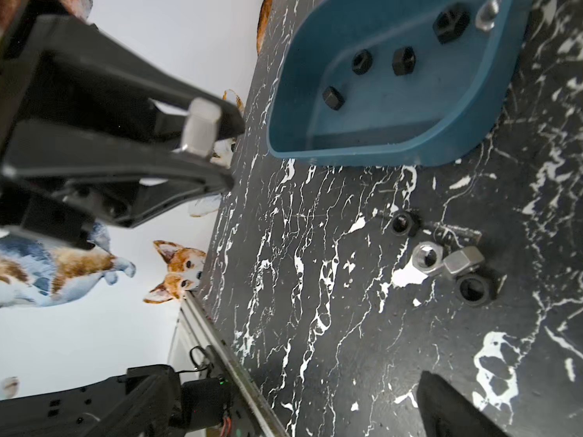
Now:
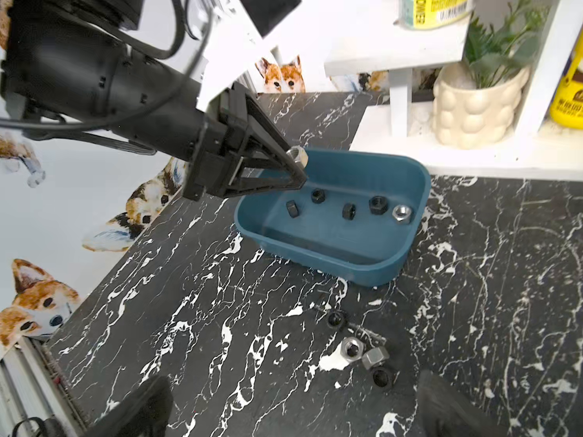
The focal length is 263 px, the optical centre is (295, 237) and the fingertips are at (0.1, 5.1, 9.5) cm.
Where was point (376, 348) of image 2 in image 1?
[462, 249]
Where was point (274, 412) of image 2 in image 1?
[352, 336]
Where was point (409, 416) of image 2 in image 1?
[527, 335]
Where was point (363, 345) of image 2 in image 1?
[443, 249]
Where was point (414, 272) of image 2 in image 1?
[528, 111]
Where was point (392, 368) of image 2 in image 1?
[492, 273]
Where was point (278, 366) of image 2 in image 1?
[349, 289]
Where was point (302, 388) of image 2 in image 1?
[376, 309]
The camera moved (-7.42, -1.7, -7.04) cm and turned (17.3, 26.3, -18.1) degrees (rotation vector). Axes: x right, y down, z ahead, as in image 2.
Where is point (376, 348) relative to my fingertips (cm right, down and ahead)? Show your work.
Same point in image 1: (462, 249)
Lens distortion: small
With the camera's turn undone = (462, 249) rotated by (-17.3, -26.3, 18.1) degrees = (308, 355)
Parallax in x = 308 - 376 = -68 px
Pixels from centre = 308 - 295 = 13 px
Depth = (focal length · move right - pixels from centre · move ahead) / parallax = (263 · (-7.42) - 13 · (-7.04)) / (-68) = (-1951.46 - (-91.52)) / (-68) = -1859.94 / (-68) = 27.4 cm
Right of the camera ≈ 8.5 cm
Down from the camera ≈ 10.7 cm
From the fingertips = (right, down, depth) - fingertips = (8.5, 10.7, 27.4) - (0.1, 5.1, 9.5) = (8.4, 5.6, 17.9) cm
Between the fingers? no
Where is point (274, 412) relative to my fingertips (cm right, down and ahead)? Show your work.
Same point in image 1: (352, 336)
Lens distortion: small
With the camera's turn undone = (352, 336) rotated by (-17.3, -26.3, 18.1) degrees = (172, 444)
Parallax in x = 172 - 274 = -102 px
Pixels from centre = 172 - 295 = -123 px
Depth = (focal length · move right - pixels from centre · move ahead) / parallax = (263 · (-7.42) - (-123) · (-7.04)) / (-102) = (-1951.46 - 865.92) / (-102) = -2817.38 / (-102) = 27.6 cm
Right of the camera ≈ -2.2 cm
Down from the camera ≈ 17.1 cm
From the fingertips = (right, down, depth) - fingertips = (-2.2, 17.1, 27.6) - (0.1, 5.1, 9.5) = (-2.3, 12.0, 18.1) cm
Between the fingers? no
